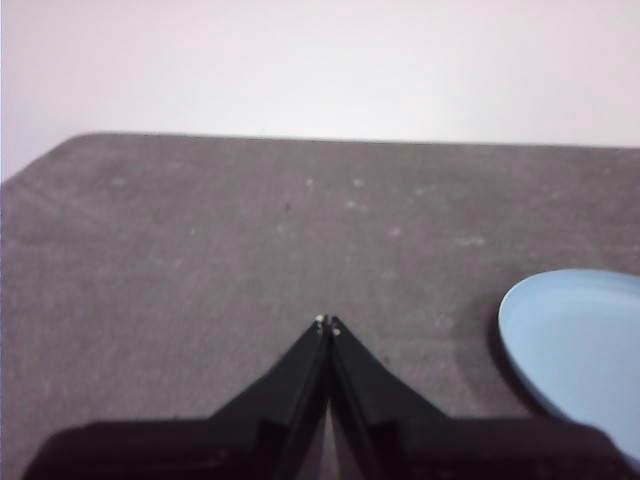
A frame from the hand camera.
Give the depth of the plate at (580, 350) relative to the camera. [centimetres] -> 32.8 centimetres
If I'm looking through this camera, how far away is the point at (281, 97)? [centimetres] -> 71.7 centimetres
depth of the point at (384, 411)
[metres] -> 0.080 metres
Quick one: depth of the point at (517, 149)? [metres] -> 0.757 metres
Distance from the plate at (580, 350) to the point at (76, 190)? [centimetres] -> 52.9 centimetres
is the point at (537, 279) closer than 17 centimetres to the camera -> no
